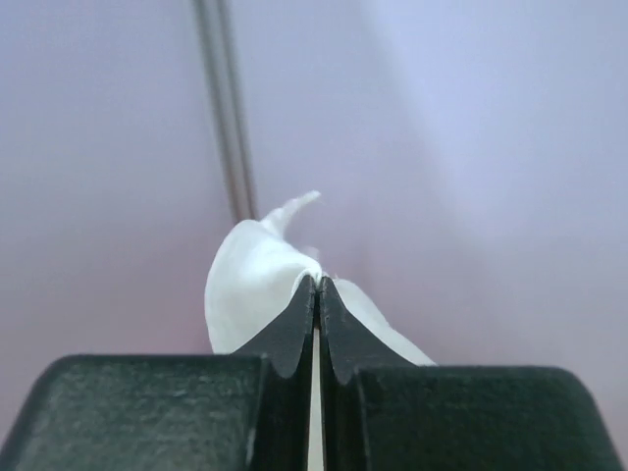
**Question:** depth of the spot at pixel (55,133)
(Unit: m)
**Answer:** 0.329

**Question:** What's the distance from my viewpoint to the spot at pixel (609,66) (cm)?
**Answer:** 28.9

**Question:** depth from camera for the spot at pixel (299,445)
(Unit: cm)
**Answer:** 6.6

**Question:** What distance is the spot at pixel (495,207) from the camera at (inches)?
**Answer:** 15.5

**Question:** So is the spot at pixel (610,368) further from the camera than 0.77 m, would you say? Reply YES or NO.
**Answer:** NO.

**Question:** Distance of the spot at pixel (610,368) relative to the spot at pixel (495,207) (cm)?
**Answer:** 24.3

